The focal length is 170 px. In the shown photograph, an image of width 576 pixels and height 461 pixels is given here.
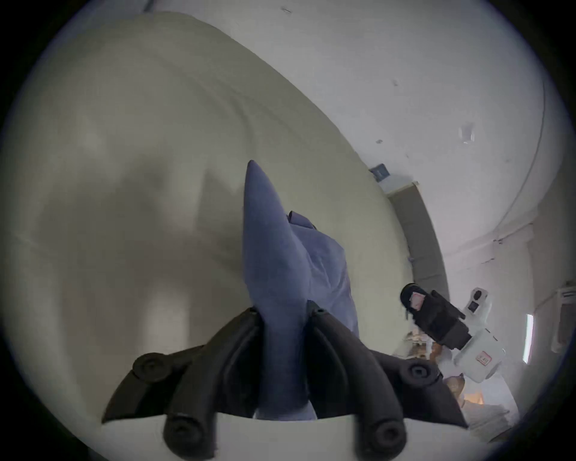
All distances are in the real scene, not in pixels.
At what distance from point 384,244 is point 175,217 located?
2.358ft

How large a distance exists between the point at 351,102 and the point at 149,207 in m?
1.042

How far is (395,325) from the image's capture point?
516 millimetres

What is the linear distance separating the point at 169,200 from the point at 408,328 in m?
1.183

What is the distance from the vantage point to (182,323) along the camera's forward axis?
102 millimetres

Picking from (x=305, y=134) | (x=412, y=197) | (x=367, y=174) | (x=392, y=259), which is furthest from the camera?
(x=412, y=197)

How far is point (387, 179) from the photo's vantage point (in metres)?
1.299

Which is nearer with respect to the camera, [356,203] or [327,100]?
[356,203]

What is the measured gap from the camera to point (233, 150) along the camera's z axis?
0.192 m

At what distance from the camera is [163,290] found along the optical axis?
10.1cm

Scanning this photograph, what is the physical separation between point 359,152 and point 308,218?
1.078 meters

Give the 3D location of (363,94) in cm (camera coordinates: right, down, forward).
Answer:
(40.7, -74.8, 67.2)

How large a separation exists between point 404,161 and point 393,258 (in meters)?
0.883

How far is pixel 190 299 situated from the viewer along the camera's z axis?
0.115 metres

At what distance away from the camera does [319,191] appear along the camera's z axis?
0.329 m

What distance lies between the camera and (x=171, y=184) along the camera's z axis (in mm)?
125

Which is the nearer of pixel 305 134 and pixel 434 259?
pixel 305 134

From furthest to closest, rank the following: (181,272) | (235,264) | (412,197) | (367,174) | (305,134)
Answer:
(412,197), (367,174), (305,134), (235,264), (181,272)

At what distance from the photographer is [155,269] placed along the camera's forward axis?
10.1cm

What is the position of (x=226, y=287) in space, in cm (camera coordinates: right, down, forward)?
(-5.5, 5.1, 14.0)

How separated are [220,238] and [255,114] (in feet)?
0.790

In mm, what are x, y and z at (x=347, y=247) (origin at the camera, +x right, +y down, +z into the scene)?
(124, 35, 344)

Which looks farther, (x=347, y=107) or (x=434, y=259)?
(x=434, y=259)
